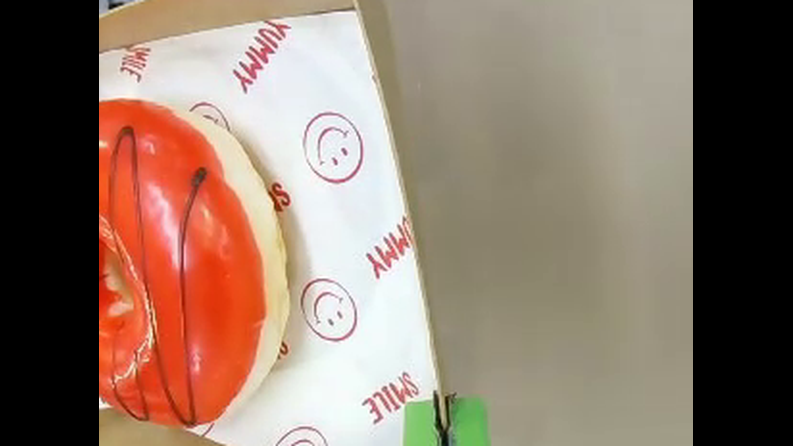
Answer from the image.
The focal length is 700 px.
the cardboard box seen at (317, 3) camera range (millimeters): 153
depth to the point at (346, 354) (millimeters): 179
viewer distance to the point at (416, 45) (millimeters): 403
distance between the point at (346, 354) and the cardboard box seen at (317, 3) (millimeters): 88
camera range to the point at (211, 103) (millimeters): 173
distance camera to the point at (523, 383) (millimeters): 416
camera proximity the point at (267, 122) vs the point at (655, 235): point at (267, 122)
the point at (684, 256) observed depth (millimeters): 369
